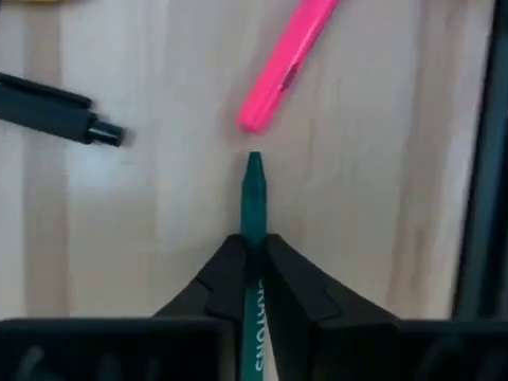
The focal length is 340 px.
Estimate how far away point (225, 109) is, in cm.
9.6
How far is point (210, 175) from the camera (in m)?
0.099
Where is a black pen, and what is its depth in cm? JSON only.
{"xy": [32, 106], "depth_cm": 9.3}
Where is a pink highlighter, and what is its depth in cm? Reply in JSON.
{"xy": [286, 64], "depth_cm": 8.9}
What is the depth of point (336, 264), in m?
0.102
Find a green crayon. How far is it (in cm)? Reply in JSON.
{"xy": [253, 191], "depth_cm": 9.5}
